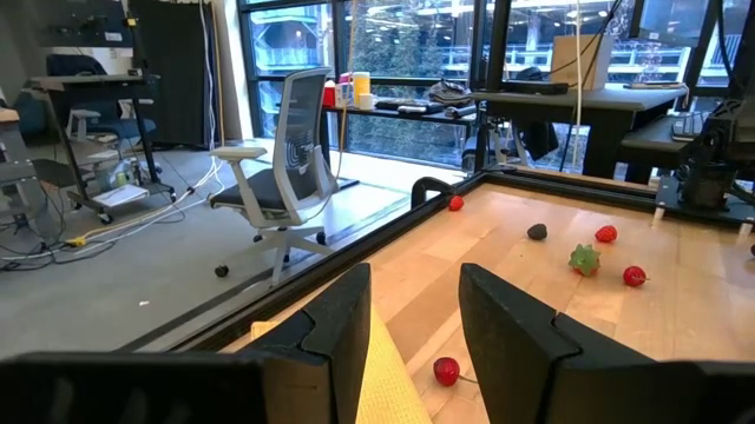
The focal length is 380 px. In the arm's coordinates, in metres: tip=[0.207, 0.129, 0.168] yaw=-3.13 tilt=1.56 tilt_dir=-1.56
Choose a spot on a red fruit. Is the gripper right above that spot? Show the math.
Red fruit: at (446, 371)
Spot straight below the gripper: below the picture
Gap right in the picture ≈ 0.047 m
Gap up in the picture ≈ 0.151 m
Picture right, in the arm's axes = (cos(yaw), sin(yaw)) = (cos(-3.13), sin(-3.13)) = (-1.000, -0.012)
Picture up, in the arm's axes = (-sin(yaw), cos(yaw)) = (0.012, -1.000)
Move = gap right * picture right + gap up * picture up = 0.047 * (-1.000, -0.012) + 0.151 * (0.012, -1.000) = (-0.045, -0.152) m
Target = tip + move = (0.207, 0.129) + (-0.045, -0.152) = (0.162, -0.023) m
Length of the move = sqrt((-0.045)^2 + (-0.152)^2) = 0.159 m
Lined up (within 0.02 m)? 0.159 >= 0.02, so no
